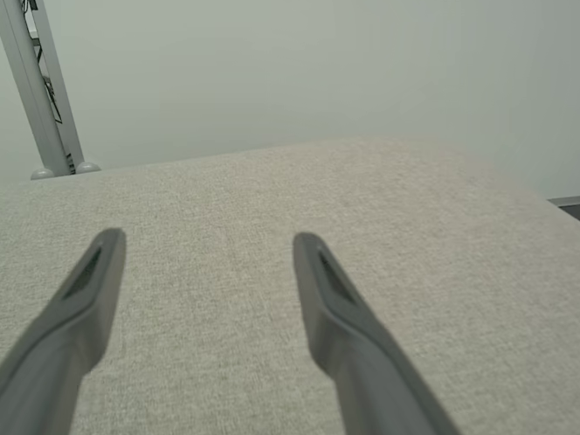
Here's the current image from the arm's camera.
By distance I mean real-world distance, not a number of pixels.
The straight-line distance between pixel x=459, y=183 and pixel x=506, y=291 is 12 cm.
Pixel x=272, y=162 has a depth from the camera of 37 cm.
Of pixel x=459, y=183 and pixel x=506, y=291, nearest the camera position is pixel x=506, y=291.
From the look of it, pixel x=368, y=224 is 29 cm from the camera.
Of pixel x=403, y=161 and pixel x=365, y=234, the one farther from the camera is pixel x=403, y=161.
